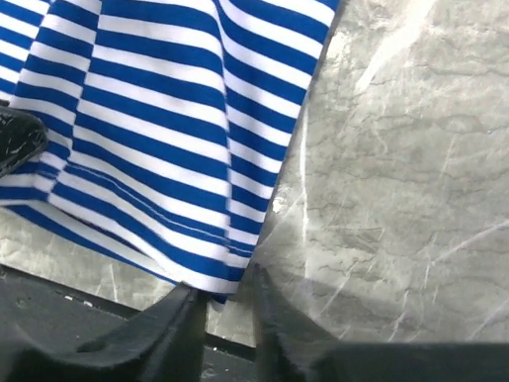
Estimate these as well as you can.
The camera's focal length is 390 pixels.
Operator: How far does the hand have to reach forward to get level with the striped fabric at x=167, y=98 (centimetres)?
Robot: 3.7 centimetres.
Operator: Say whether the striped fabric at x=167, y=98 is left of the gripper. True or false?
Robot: True.
